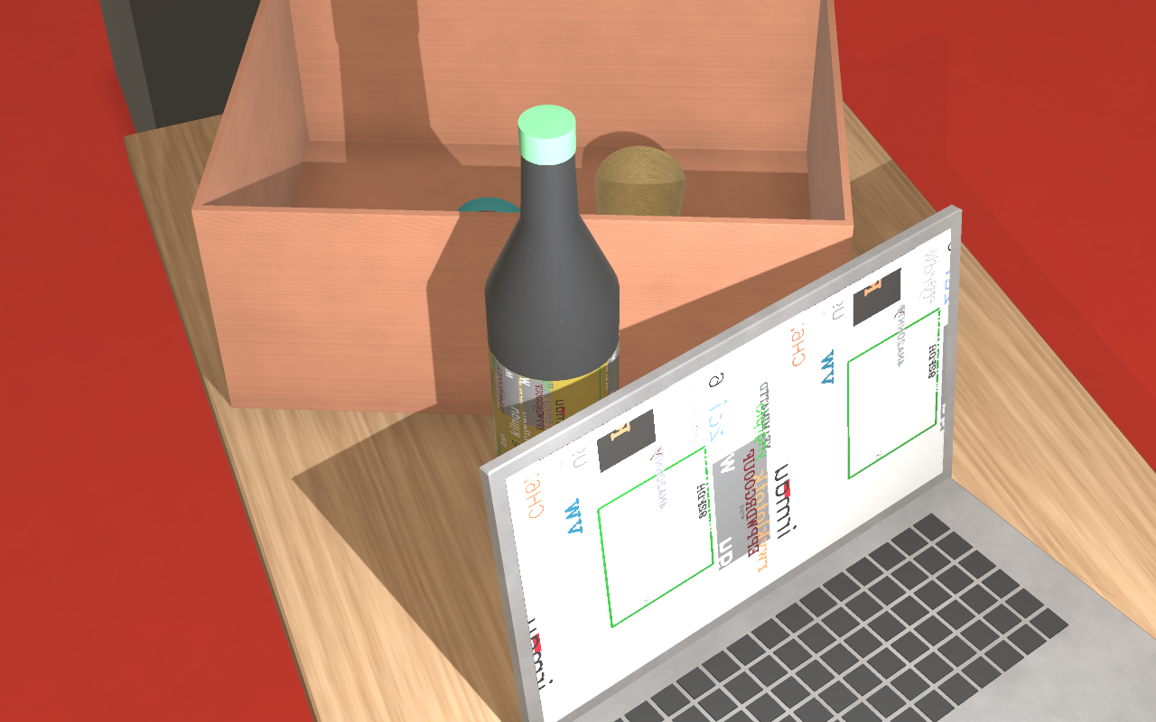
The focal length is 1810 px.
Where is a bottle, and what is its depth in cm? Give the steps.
Pixel: (549, 295)
Opposite edges: (485, 283), (616, 275)
Span in pixels = √((616 - 485)² + (283 - 275)²) = 131 px
Physical span ≈ 7.3 cm
Depth = focal length · physical span / span in pixels = 1810 · 7.3 / 131 = 100.9 cm
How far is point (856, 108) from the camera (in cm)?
296.7
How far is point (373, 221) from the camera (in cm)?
109.9
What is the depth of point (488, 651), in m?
1.068
